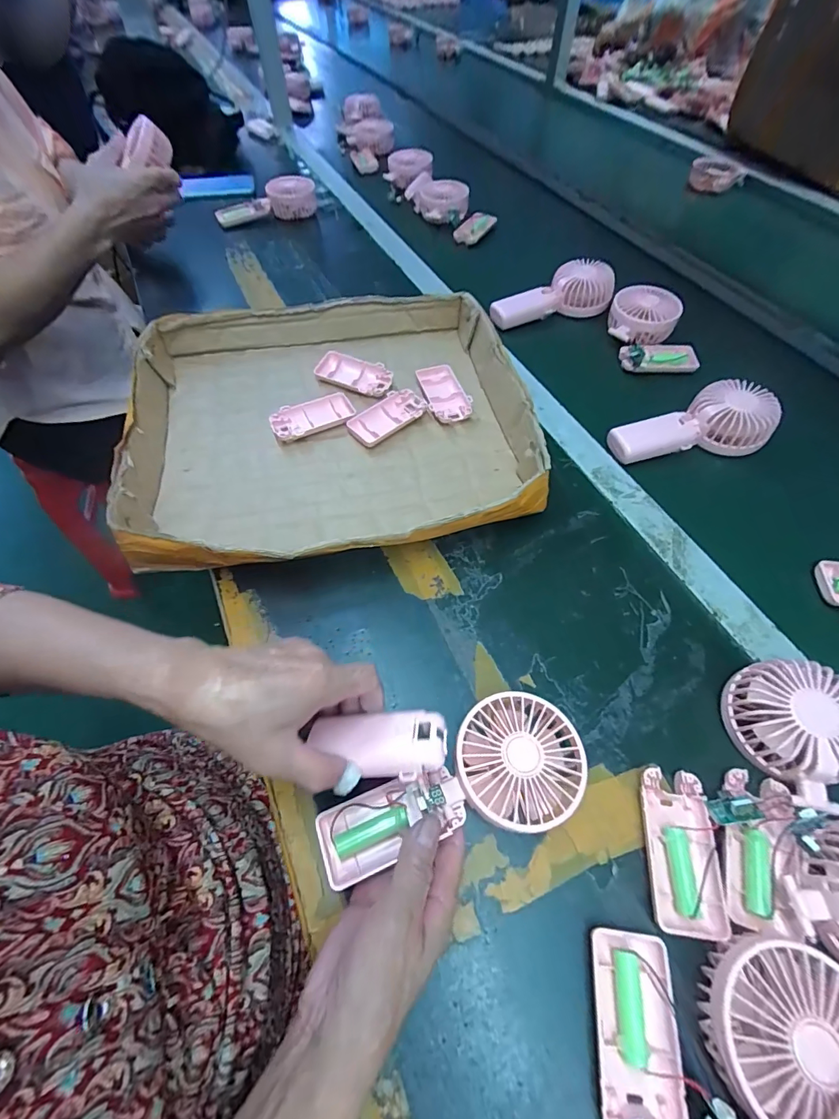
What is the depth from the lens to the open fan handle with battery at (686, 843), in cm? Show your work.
Edge pixels: (657, 766), (686, 937)
Actual size across the line of sight ≈ 11.7 cm
Size in pixels = sqrt((686 - 657)^2 + (937 - 766)^2) = 173 px
Focal length ≈ 440 px
Distance from the camera = focal length * actual size / size in pixels = 440 * 11.7 / 173 = 29.8 cm
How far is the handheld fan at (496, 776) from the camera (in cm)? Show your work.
Edge pixels: (316, 820), (588, 766)
Actual size across the line of sight ≈ 18.8 cm
Size in pixels = sqrt((588 - 316)^2 + (820 - 766)^2) = 277 px
Distance from the camera = focal length * actual size / size in pixels = 440 * 18.8 / 277 = 29.9 cm
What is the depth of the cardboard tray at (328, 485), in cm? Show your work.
Edge pixels: (107, 502), (551, 461)
Actual size across the line of sight ≈ 49.1 cm
Size in pixels = sqrt((551 - 107)^2 + (502 - 461)^2) = 446 px
Distance from the camera = focal length * actual size / size in pixels = 440 * 49.1 / 446 = 48.4 cm
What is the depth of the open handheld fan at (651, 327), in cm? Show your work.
Edge pixels: (618, 360), (699, 360)
Actual size across the line of sight ≈ 10.7 cm
Size in pixels = 699 - 618 = 81 px
Distance from the camera = focal length * actual size / size in pixels = 440 * 10.7 / 81 = 58.1 cm
